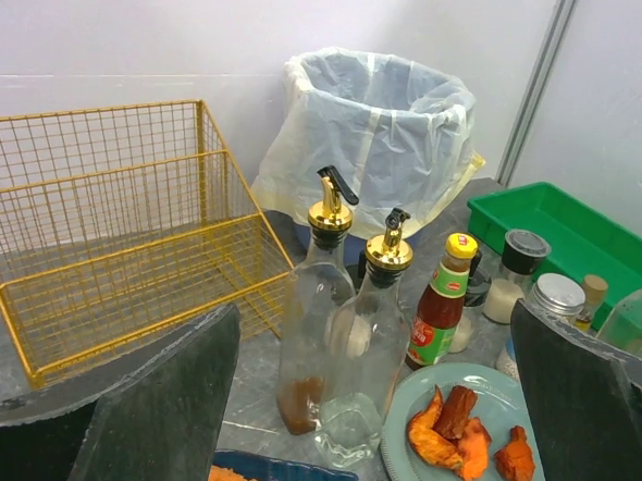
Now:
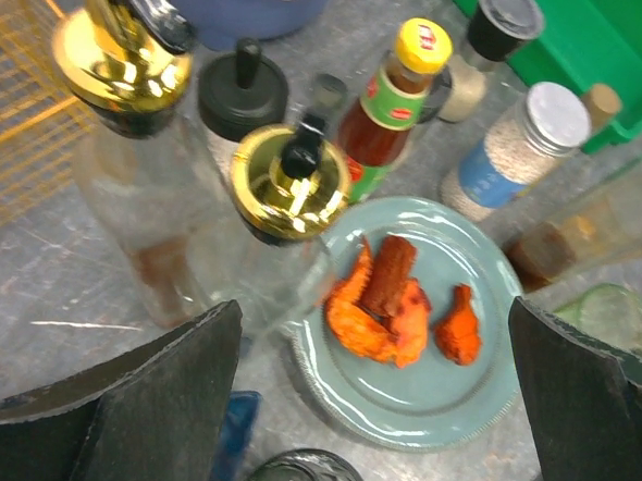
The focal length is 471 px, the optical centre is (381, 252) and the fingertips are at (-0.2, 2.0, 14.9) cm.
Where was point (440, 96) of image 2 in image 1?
[482, 287]
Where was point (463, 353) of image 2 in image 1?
[518, 471]
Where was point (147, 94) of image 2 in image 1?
[335, 224]
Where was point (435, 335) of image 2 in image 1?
[495, 459]
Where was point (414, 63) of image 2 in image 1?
[457, 252]
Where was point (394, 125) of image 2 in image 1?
[450, 294]
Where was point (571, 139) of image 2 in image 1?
[573, 302]
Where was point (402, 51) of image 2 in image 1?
[450, 248]
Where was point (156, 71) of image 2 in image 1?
[339, 217]
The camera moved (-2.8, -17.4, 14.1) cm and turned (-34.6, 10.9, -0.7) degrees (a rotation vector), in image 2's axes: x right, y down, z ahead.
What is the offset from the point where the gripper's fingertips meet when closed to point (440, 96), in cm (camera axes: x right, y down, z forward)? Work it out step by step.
Same point in image 1: (482, 287)
Lens distortion: small
With the camera's turn undone = (482, 287) rotated by (34.6, -10.9, 0.7) degrees = (398, -21)
Parallax in y = -21 - 96 = -117 px
Pixels from centre = -21 - 252 = -273 px
Depth = (focal length · move down - pixels from centre · move ahead) / parallax = (471 · (-17.4) - (-273) · 14.1) / (-117) = (-8195.4 - (-3849.3)) / (-117) = -4346.1 / (-117) = 37.1 cm
Right of the camera = (x - centre x) · depth / focal length = (440 - 381) · 37.1 / 471 = 4.6 cm
Down from the camera = (y - centre y) · depth / focal length = (96 - 252) · 37.1 / 471 = -12.3 cm
Offset = (right, down, depth) - fingertips = (4.6, -12.3, 37.1) - (-0.2, 2.0, 14.9) = (4.8, -14.3, 22.2) cm
Between the fingers? no
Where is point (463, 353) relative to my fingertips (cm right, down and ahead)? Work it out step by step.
Same point in image 1: (518, 471)
Lens distortion: small
With the camera's turn undone = (518, 471) rotated by (34.6, -10.9, 0.7) degrees = (415, 170)
Parallax in y = 170 - 353 = -183 px
Pixels from centre = 170 - 252 = -82 px
Depth = (focal length · move down - pixels from centre · move ahead) / parallax = (471 · (-17.4) - (-82) · 14.1) / (-183) = (-8195.4 - (-1156.2)) / (-183) = -7039.2 / (-183) = 38.5 cm
Right of the camera = (x - centre x) · depth / focal length = (463 - 381) · 38.5 / 471 = 6.7 cm
Down from the camera = (y - centre y) · depth / focal length = (353 - 252) · 38.5 / 471 = 8.3 cm
Offset = (right, down, depth) - fingertips = (6.7, 8.3, 38.5) - (-0.2, 2.0, 14.9) = (6.9, 6.3, 23.6) cm
Between the fingers? no
